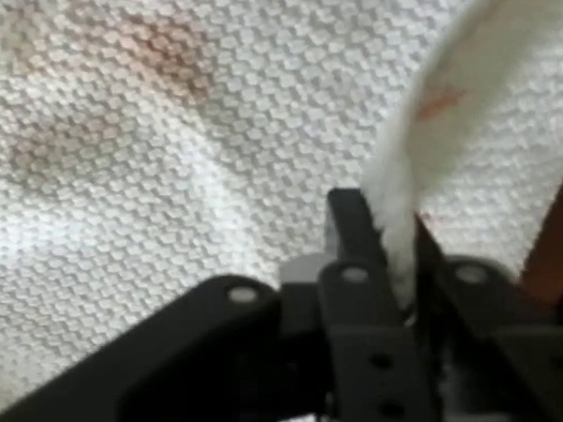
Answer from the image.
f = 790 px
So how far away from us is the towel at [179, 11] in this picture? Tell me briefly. Around 20 cm.
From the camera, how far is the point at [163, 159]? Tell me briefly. Somewhere near 22 cm.
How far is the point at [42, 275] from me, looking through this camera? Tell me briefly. Depth: 24 cm.
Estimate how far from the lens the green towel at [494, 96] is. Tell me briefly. I can't see the green towel here.
